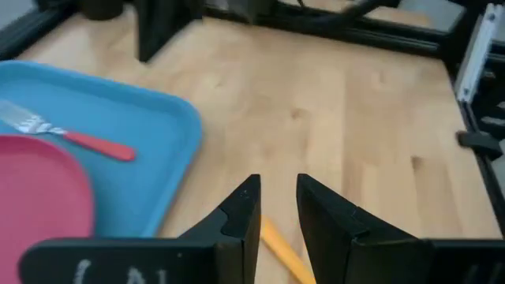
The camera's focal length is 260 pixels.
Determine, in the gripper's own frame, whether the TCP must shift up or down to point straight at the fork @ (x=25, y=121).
down
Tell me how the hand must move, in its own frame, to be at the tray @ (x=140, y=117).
left by 0.170 m; down by 0.031 m; forward by 0.251 m
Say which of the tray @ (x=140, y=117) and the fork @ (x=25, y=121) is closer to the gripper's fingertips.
tray
